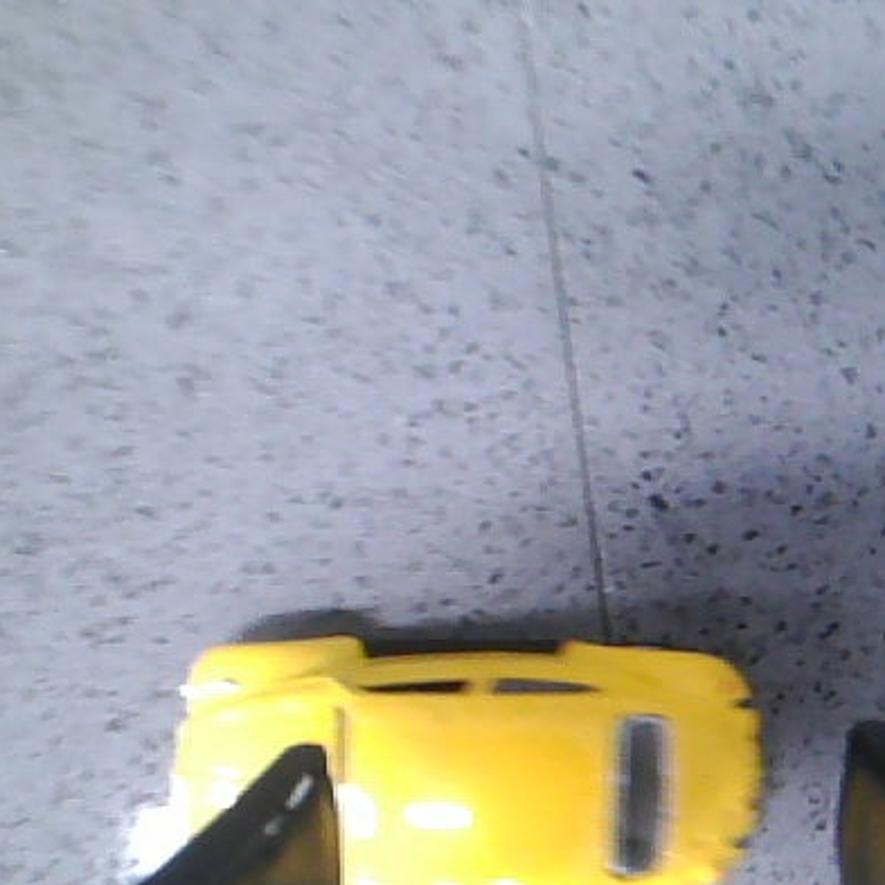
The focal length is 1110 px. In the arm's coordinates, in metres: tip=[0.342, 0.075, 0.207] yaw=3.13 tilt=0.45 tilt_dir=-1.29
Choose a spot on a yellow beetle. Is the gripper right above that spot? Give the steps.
Yellow beetle: pixel (469, 780)
Spot straight below the gripper: (661, 737)
Offset right in the image ≈ -0.029 m
Offset up in the image ≈ -0.005 m
Image right, in the arm's axes = (cos(yaw), sin(yaw)) = (cos(3.13), sin(3.13)) = (-1.000, 0.012)
Image up, in the arm's axes = (-sin(yaw), cos(yaw)) = (-0.012, -1.000)
Move = offset right × image right + offset up × image up = -0.029 × (-1.000, 0.012) + (-0.005) × (-0.012, -1.000) = (0.029, 0.005) m
Goal = tip + move = (0.342, 0.075) + (0.029, 0.005) = (0.371, 0.080) m
Distance to move = √(0.029² + 0.005²) = 0.029 m
Lined up (within 0.02 m)? 0.029 ≥ 0.02, so no
